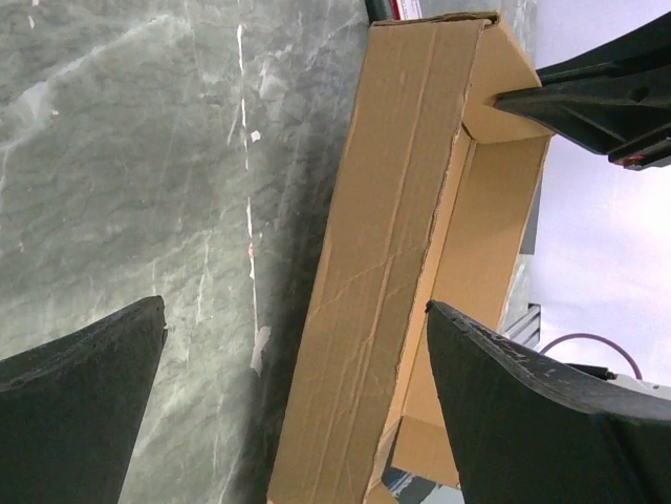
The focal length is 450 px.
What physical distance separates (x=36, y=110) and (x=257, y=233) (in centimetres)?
13.4

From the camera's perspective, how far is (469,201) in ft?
1.268

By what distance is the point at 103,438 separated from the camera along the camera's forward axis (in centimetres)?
10.2

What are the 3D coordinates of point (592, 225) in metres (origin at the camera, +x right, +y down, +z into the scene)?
(0.415, -0.043, 0.748)

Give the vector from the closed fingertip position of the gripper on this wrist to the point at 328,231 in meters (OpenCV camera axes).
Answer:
(0.010, -0.029, 0.077)

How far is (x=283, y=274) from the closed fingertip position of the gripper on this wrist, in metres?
0.155

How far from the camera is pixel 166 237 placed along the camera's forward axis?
231 millimetres

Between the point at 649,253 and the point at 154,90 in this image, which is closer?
the point at 154,90

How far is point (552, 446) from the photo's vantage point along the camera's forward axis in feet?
0.239

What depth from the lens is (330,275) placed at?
0.736ft

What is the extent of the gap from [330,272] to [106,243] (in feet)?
0.353

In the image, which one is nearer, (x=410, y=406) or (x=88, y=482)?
(x=88, y=482)

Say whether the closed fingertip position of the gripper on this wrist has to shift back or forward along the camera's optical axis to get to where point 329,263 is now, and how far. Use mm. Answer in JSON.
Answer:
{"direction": "forward", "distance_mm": 76}

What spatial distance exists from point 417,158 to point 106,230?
148 mm

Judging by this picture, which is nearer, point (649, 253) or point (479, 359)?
point (479, 359)

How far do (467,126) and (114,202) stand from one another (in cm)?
25.6

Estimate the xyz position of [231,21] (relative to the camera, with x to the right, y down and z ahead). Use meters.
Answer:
(-0.060, -0.131, 0.254)

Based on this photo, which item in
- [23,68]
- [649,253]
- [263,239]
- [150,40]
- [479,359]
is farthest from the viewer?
[649,253]

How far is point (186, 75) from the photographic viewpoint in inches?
9.20

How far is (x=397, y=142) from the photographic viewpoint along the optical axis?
8.34 inches

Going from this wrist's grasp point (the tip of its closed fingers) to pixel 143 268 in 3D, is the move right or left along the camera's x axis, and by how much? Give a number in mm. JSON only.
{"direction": "left", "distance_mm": 83}

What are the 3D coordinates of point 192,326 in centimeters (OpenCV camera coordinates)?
(-8.0, 4.1, 24.8)

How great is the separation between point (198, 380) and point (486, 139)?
28.0 cm

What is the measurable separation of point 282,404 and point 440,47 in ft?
0.783

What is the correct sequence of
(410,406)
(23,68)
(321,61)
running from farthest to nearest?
1. (410,406)
2. (321,61)
3. (23,68)

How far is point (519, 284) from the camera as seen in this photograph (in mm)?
722

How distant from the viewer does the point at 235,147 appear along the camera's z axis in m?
0.263
